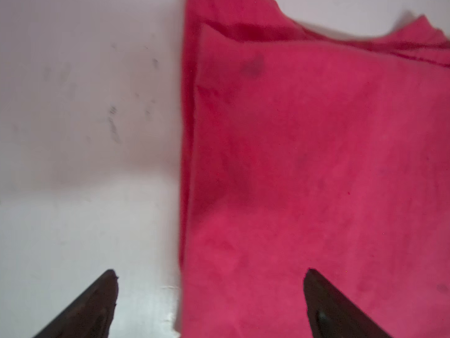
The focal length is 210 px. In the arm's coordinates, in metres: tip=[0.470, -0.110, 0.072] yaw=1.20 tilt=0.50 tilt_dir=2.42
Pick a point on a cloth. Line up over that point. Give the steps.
Cloth: at (331, 139)
Where the gripper would land: (193, 243)
Offset right in the picture ~ 0.094 m
Offset up in the picture ~ 0.068 m
Picture right, in the arm's axes = (cos(yaw), sin(yaw)) = (cos(1.20), sin(1.20)) = (0.362, 0.932)
Picture up, in the arm's axes = (-sin(yaw), cos(yaw)) = (-0.932, 0.362)
Move = offset right * picture right + offset up * picture up = 0.094 * (0.362, 0.932) + 0.068 * (-0.932, 0.362) = (-0.029, 0.112) m
Target = tip + move = (0.470, -0.110) + (-0.029, 0.112) = (0.441, 0.002) m
Distance to move = sqrt((-0.029)**2 + 0.112**2) = 0.116 m
Already lined up (within 0.02 m)? 0.116 >= 0.02, so no
